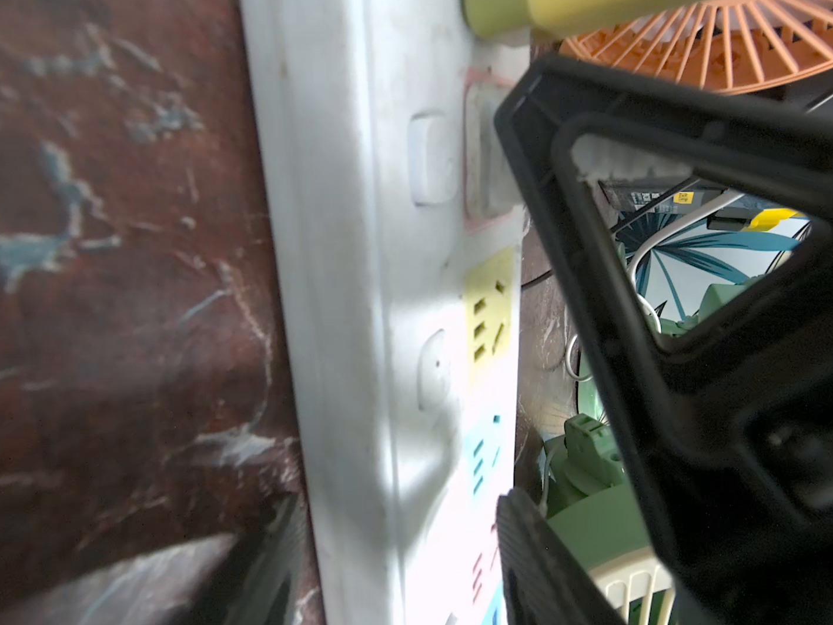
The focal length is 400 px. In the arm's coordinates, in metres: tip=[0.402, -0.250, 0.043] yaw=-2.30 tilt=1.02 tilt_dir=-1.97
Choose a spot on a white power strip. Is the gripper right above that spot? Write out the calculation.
White power strip: pixel (366, 56)
Spot straight below the gripper: (398, 505)
Gap right in the image ~ -0.018 m
Gap up in the image ~ 0.088 m
Image right, in the arm's axes = (cos(yaw), sin(yaw)) = (cos(-2.30), sin(-2.30)) = (-0.666, -0.746)
Image up, in the arm's axes = (-sin(yaw), cos(yaw)) = (0.746, -0.666)
Move = gap right * image right + gap up * image up = -0.018 * (-0.666, -0.746) + 0.088 * (0.746, -0.666) = (0.078, -0.045) m
New position = tip + move = (0.402, -0.250) + (0.078, -0.045) = (0.480, -0.295) m
Distance to move = sqrt(0.078**2 + (-0.045)**2) = 0.090 m
Lined up (within 0.02 m)? 0.090 >= 0.02, so no
